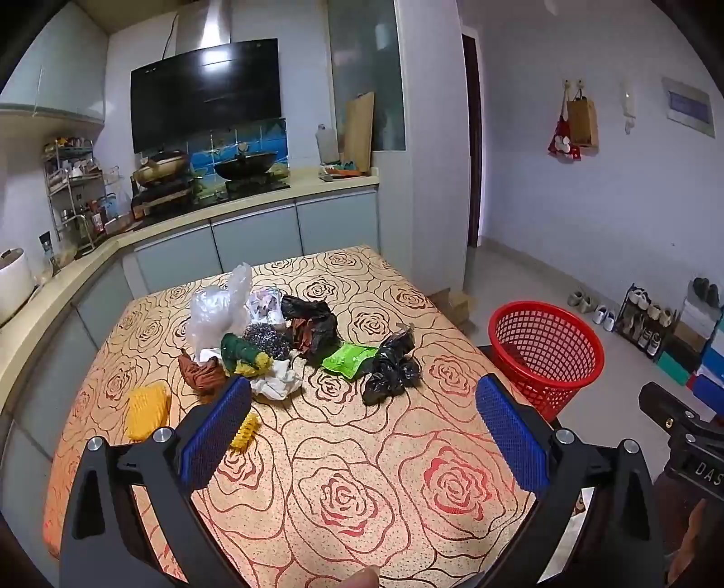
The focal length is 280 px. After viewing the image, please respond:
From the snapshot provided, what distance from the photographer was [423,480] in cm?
20.6

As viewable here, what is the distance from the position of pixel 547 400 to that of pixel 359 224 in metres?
1.093

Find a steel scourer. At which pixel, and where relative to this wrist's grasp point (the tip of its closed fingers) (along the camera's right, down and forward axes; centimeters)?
(267, 342), offset (-11.3, 1.5, 19.1)

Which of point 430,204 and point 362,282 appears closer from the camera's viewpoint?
point 362,282

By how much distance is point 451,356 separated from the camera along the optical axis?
341mm

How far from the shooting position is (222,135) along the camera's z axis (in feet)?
3.996

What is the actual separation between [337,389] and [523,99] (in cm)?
236.5

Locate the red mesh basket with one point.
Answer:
(548, 348)

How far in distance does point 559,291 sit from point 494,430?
82.98 inches

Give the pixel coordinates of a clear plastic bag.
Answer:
(217,307)

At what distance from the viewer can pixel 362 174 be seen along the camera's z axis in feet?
3.950

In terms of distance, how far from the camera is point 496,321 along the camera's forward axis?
1.327ft

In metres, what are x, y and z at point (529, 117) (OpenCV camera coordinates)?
(1.270, -1.387, 1.482)

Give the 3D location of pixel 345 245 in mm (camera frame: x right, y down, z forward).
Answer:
(-72, -252, 1266)

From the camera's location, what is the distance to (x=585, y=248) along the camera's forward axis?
148.4 cm

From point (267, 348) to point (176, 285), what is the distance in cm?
94.9

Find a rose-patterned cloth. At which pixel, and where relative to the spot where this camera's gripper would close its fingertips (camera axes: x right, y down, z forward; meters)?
(344, 475), offset (-0.015, 0.123, 0.086)

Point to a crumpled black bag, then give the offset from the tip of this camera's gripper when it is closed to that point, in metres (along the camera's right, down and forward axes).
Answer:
(392, 367), offset (0.033, 0.036, 0.162)

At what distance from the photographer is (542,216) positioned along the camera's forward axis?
5.785 ft

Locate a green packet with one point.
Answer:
[349, 360]

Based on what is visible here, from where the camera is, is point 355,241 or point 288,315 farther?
point 355,241

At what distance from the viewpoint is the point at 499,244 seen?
2.272 meters

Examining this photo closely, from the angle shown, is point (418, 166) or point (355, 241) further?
point (355, 241)
